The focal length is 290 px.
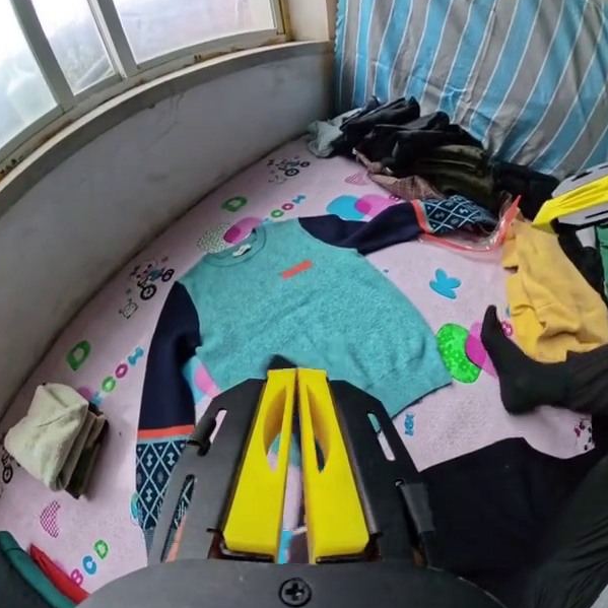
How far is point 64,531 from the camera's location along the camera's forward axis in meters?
0.39

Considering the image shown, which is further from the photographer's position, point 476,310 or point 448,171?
point 448,171

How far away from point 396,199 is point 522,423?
0.82 metres

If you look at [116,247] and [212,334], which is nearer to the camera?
[212,334]

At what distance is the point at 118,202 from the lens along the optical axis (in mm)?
802

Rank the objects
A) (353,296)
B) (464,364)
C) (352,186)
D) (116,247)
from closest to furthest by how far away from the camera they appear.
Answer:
(464,364)
(353,296)
(116,247)
(352,186)

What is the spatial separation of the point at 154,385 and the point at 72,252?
53.5cm

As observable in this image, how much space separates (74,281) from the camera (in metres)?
0.76

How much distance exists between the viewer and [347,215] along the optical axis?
0.95 meters

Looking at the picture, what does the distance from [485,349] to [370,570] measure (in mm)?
730

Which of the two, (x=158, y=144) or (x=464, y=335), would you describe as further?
(x=158, y=144)

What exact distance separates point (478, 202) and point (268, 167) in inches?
32.73

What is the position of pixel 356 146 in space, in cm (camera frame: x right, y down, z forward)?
(20.5, -61.8, 105.0)

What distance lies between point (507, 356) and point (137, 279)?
3.484ft

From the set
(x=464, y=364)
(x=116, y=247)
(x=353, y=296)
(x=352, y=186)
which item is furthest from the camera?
(x=352, y=186)

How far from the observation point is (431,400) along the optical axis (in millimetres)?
559

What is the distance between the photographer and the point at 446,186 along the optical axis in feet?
2.99

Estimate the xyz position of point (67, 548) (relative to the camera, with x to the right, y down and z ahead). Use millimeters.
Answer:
(-590, 553, 362)

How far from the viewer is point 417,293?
2.402 ft

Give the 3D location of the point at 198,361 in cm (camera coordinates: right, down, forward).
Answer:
(-25.6, 13.2, 65.4)

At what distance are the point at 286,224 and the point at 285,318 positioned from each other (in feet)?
1.20

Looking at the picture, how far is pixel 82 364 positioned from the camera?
679mm

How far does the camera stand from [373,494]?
63mm
